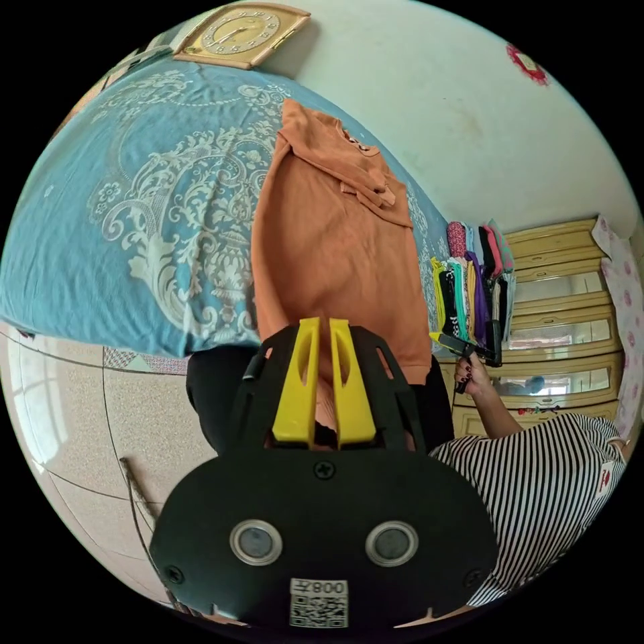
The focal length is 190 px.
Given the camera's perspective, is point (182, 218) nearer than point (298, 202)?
Yes

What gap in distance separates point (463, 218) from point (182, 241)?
1794 mm

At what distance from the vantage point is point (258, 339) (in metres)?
0.251

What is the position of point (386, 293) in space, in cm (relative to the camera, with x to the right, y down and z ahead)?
(16.0, -8.8, 46.4)

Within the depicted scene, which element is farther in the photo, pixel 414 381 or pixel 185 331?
pixel 414 381

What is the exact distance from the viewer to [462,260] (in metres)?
0.706

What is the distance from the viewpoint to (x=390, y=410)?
0.068 meters

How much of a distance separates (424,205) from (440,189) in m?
0.259

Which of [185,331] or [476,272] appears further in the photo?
[476,272]

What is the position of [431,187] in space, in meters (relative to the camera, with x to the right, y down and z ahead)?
(0.710, -0.925, 0.920)

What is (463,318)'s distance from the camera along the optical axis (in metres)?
0.676

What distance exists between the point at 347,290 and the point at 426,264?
57.6cm

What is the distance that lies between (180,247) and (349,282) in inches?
12.15

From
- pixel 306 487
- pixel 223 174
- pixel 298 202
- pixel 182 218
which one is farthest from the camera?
pixel 298 202

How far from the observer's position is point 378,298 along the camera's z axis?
44.1cm

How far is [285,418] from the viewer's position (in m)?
0.066

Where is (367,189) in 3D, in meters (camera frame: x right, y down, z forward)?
(0.119, -0.376, 0.426)

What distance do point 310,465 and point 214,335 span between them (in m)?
0.228

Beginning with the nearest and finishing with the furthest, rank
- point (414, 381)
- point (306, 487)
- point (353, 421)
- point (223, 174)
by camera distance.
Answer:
point (306, 487)
point (353, 421)
point (223, 174)
point (414, 381)

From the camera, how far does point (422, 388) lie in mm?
522

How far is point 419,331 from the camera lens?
544 mm

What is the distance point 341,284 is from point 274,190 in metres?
0.222

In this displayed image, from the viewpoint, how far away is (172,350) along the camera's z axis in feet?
0.674
